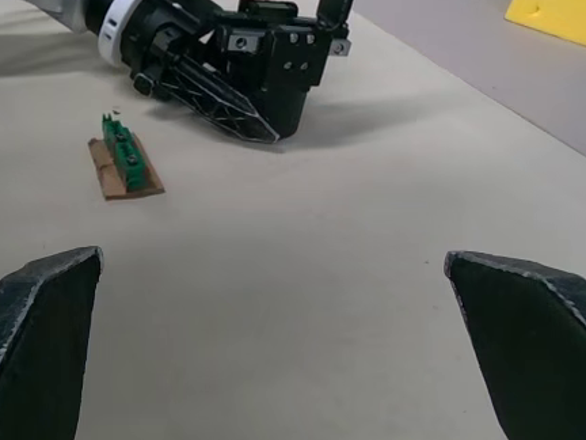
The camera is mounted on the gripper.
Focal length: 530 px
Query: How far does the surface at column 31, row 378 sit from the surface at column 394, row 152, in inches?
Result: 11.4 in
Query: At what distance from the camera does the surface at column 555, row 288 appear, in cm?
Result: 7.7 cm
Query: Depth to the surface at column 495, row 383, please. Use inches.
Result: 3.7 in
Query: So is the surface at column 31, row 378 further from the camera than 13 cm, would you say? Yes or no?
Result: no
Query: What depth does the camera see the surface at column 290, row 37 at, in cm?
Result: 26.7 cm
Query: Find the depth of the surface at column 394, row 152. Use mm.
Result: 332 mm
